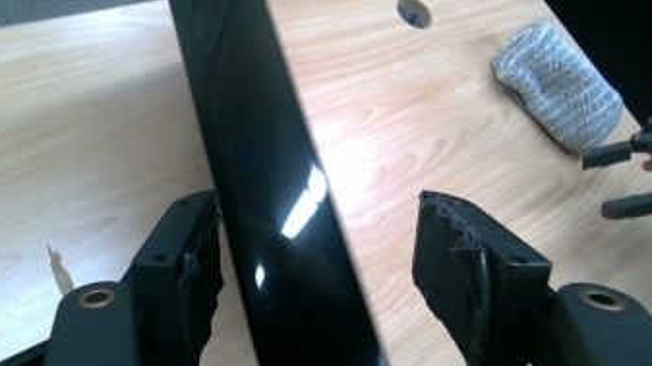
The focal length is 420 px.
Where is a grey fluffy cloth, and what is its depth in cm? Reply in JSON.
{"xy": [552, 80], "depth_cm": 48.3}
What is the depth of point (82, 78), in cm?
35.7
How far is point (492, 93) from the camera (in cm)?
50.8
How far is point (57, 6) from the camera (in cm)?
110.8
